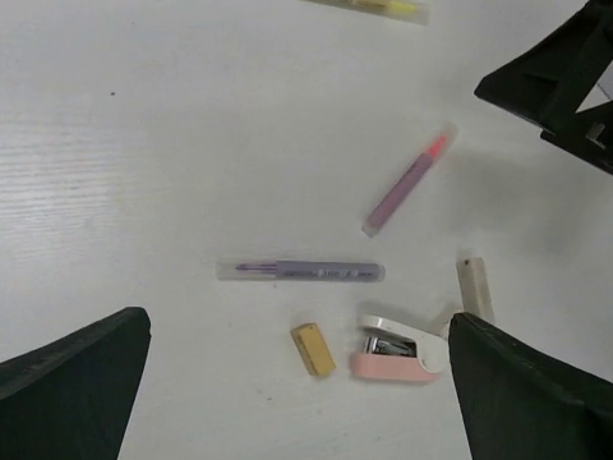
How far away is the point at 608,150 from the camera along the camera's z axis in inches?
10.60

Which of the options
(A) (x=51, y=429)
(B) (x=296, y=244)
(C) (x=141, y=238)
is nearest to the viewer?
(A) (x=51, y=429)

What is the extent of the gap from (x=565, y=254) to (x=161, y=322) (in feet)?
1.103

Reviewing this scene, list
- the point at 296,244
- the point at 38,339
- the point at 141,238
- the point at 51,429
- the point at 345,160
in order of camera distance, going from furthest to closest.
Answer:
the point at 345,160
the point at 296,244
the point at 141,238
the point at 38,339
the point at 51,429

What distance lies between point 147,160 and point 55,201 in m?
0.059

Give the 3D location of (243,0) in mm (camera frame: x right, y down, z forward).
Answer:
(-45, -163, 365)

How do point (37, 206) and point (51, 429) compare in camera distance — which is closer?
point (51, 429)

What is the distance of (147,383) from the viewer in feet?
0.952

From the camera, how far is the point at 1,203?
0.284 meters

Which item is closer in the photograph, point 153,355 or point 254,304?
point 153,355

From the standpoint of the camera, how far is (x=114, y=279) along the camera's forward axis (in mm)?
296

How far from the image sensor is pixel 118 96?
32.0 centimetres

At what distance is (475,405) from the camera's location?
0.401 feet

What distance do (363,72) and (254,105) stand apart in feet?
0.308

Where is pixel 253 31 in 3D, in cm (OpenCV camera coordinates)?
(-3.7, -14.0, 36.3)

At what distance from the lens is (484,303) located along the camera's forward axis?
36.7 centimetres

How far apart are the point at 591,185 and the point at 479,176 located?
0.127 metres

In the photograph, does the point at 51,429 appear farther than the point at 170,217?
No

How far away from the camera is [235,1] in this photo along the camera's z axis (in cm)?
36.3

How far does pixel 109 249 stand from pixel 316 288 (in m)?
0.134

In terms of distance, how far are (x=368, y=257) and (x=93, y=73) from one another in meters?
0.216

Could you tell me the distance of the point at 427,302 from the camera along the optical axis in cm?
36.7

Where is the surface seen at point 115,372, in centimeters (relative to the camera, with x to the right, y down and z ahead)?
(-4.9, 3.6, 12.5)
